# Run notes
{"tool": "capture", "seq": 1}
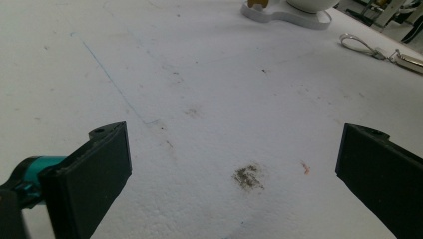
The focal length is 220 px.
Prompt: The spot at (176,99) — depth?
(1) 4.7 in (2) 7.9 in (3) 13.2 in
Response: 2

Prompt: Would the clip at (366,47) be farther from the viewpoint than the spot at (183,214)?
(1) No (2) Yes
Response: 2

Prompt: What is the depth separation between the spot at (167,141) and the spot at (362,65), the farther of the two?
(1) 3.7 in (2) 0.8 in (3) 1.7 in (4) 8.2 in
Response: 4

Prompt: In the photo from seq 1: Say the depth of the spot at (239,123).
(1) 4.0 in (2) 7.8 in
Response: 2

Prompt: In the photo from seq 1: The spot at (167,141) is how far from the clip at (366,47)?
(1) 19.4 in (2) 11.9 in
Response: 1

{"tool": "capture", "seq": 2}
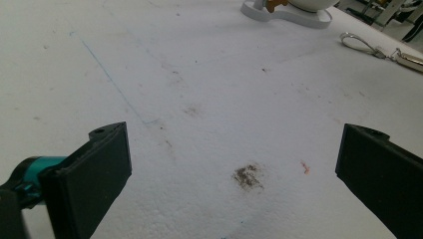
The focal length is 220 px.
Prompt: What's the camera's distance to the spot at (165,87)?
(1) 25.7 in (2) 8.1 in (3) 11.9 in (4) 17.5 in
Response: 2

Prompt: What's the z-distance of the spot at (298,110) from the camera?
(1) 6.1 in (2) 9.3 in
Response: 2

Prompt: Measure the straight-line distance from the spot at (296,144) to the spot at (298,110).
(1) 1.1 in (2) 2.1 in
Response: 2

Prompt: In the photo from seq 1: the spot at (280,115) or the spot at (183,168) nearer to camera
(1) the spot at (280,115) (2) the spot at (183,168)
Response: 2

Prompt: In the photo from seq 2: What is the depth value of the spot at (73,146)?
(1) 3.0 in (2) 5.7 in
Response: 2

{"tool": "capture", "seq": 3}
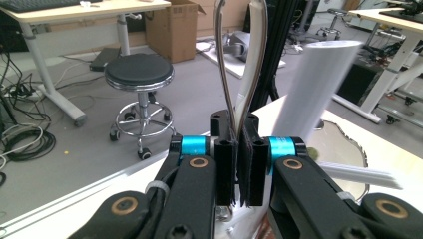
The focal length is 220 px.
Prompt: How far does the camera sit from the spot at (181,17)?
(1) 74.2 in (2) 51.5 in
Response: 1

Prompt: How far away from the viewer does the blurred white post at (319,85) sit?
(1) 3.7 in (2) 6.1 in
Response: 1

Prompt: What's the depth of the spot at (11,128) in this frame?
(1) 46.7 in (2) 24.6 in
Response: 1

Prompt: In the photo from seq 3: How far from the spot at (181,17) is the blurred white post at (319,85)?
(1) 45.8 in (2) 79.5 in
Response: 2

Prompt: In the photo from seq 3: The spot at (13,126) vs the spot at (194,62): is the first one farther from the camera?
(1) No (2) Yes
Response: 1

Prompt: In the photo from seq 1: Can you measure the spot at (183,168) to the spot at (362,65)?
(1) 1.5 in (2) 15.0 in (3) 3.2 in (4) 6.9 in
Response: 2

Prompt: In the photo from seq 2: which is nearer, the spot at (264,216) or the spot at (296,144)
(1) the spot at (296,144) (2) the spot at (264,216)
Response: 2

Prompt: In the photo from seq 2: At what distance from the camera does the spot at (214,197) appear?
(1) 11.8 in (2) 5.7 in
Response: 2

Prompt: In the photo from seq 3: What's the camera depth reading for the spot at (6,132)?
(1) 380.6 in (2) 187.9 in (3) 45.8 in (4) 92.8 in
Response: 3

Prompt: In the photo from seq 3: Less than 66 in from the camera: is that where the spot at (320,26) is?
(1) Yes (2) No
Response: 2

